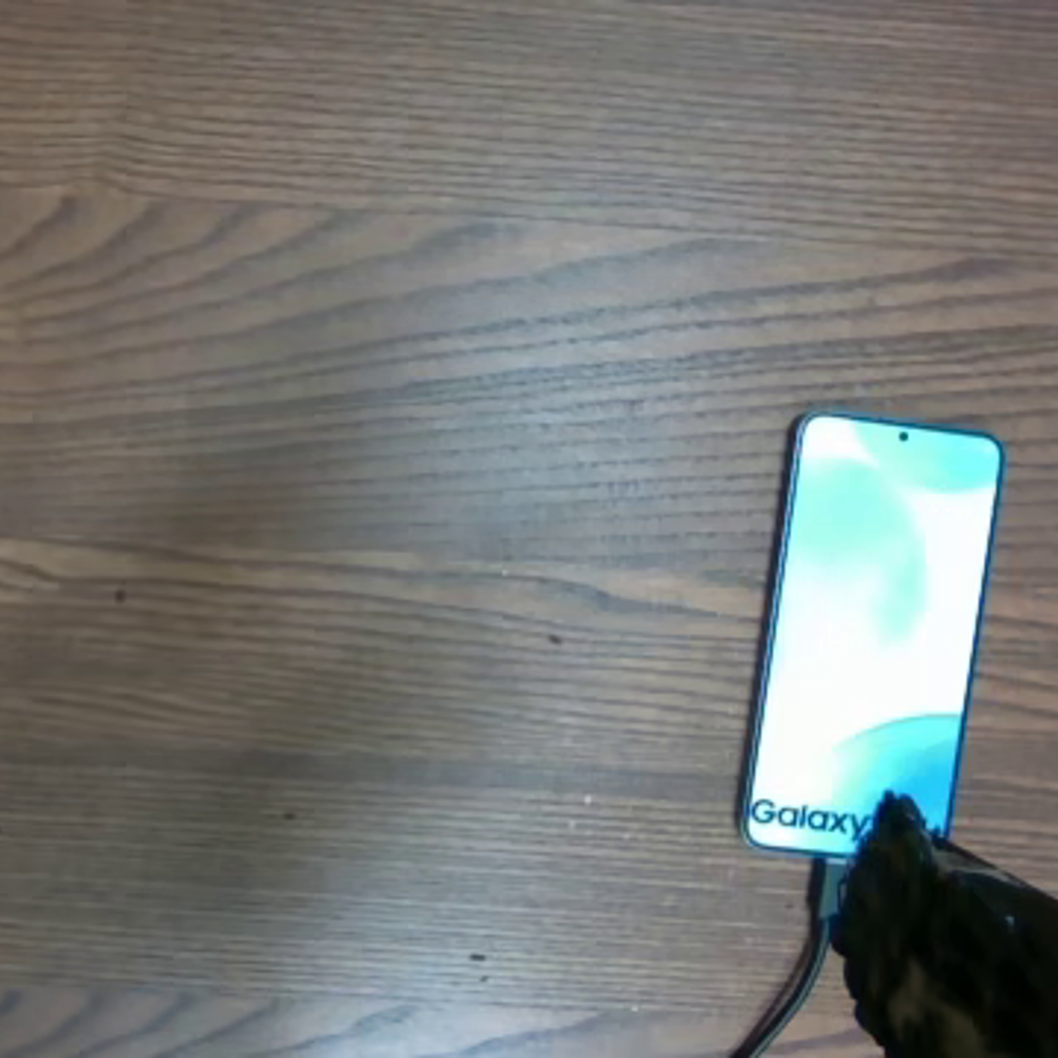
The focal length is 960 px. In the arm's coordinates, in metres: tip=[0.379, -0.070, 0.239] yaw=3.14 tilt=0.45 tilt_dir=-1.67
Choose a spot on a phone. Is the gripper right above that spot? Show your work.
Phone: at (894, 483)
Going straight down, the gripper lands at: (375, 617)
Gap right in the picture ≈ 0.184 m
Gap up in the picture ≈ 0.050 m
Picture right, in the arm's axes = (cos(yaw), sin(yaw)) = (cos(3.14), sin(3.14)) = (-1.000, 0.002)
Picture up, in the arm's axes = (-sin(yaw), cos(yaw)) = (-0.002, -1.000)
Move = gap right × picture right + gap up × picture up = 0.184 × (-1.000, 0.002) + 0.050 × (-0.002, -1.000) = (-0.184, -0.050) m
Goal = tip + move = (0.379, -0.070) + (-0.184, -0.050) = (0.195, -0.120) m
Distance to move = √((-0.184)² + (-0.050)²) = 0.191 m
Lined up (within 0.02 m)? 0.191 ≥ 0.02, so no
